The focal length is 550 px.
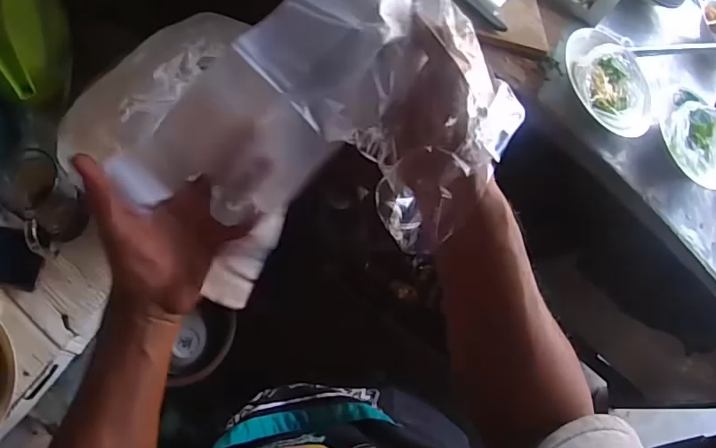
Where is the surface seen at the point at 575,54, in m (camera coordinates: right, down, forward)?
(0.337, -0.241, 0.745)

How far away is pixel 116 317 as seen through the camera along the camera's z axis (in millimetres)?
385

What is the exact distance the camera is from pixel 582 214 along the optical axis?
0.900m

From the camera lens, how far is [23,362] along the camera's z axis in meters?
0.555

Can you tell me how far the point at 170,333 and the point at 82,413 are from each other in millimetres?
97

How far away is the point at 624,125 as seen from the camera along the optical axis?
77.7 cm

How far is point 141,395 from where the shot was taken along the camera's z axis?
389 mm

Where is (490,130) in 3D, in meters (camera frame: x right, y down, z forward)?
(0.090, -0.060, 0.353)

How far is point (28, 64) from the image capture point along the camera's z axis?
19.44 inches

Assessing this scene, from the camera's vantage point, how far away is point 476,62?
360 millimetres

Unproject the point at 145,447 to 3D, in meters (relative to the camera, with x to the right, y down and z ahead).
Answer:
(-0.163, 0.182, 0.392)

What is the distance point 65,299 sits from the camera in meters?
0.577

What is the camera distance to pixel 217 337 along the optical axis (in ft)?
4.050
